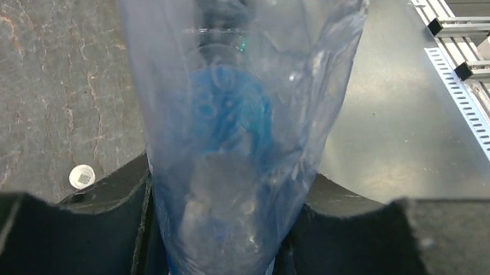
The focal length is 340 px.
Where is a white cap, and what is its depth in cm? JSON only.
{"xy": [82, 175], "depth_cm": 44.0}
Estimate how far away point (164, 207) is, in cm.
7.9
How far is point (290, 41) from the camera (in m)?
0.068
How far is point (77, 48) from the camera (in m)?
0.547
